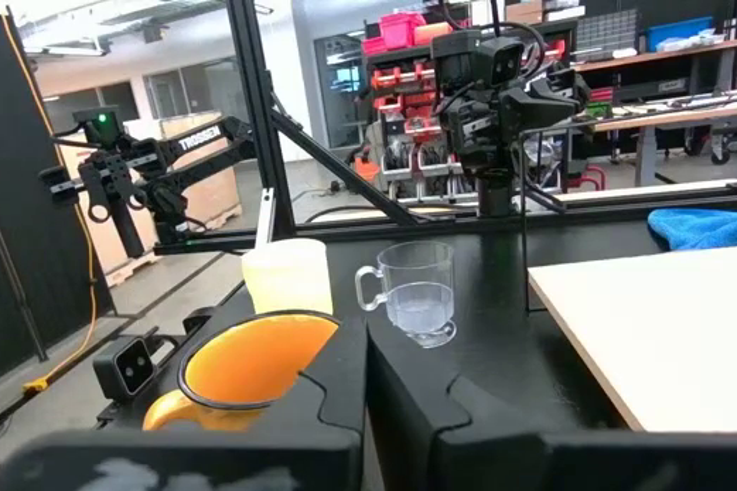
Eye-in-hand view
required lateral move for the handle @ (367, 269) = Right
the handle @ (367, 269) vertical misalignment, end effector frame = 4.3 inches down
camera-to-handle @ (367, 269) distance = 17.0 inches
